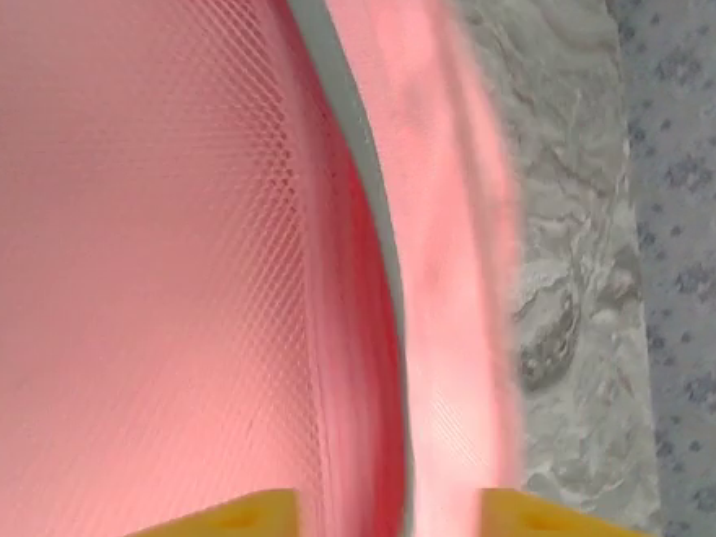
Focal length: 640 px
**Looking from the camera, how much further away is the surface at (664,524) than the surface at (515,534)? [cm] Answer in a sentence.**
From the camera, the surface at (664,524) is more distant than the surface at (515,534) by 55.3 cm.

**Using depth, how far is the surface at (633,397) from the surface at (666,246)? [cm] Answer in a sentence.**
The surface at (633,397) and the surface at (666,246) are 18.4 cm apart.

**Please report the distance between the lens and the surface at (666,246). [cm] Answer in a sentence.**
The distance from the camera to the surface at (666,246) is 68.5 cm.

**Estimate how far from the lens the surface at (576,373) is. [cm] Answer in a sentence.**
Measured from the camera, the surface at (576,373) is 53.4 cm away.

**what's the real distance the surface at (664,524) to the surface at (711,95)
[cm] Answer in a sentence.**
Going straight from the surface at (664,524) to the surface at (711,95) covers 44.4 cm.

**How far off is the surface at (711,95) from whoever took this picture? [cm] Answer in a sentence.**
The distance from the camera to the surface at (711,95) is 65.0 cm.

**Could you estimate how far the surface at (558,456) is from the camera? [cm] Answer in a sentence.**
The surface at (558,456) has a depth from the camera of 50.5 cm.

